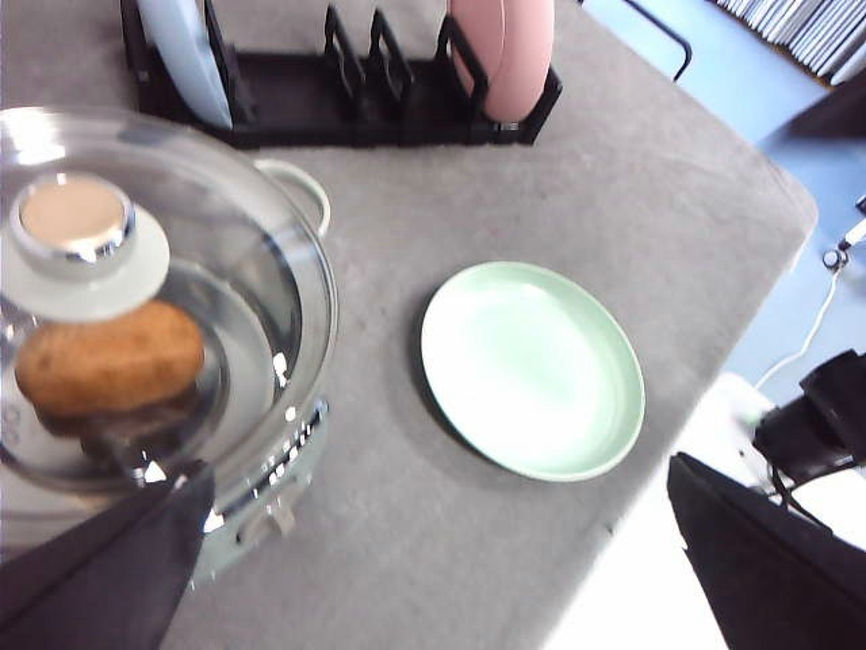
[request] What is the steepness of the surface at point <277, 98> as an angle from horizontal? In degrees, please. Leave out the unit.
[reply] 1
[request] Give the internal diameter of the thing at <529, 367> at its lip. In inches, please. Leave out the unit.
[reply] 7.8
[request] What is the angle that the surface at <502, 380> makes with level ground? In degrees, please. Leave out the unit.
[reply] 1
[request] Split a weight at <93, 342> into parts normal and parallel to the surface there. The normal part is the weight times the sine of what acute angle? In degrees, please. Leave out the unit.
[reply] 66
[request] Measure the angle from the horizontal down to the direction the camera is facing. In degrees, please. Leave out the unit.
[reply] 53
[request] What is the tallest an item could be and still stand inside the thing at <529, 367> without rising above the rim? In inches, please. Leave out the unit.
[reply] 0.7
